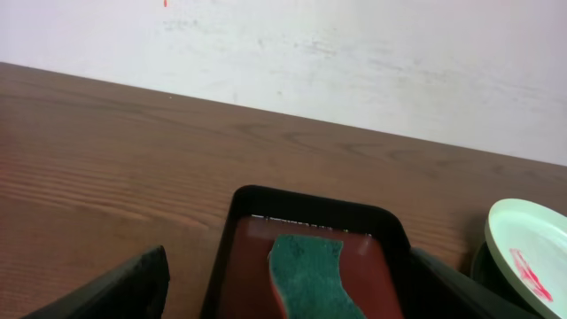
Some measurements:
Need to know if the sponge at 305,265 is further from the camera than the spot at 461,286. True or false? True
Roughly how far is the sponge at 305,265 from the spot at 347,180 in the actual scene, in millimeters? 215
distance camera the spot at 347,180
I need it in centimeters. 44.6
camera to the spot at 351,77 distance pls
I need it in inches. 22.1
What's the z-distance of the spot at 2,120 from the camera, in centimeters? 39.1
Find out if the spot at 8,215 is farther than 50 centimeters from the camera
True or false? False
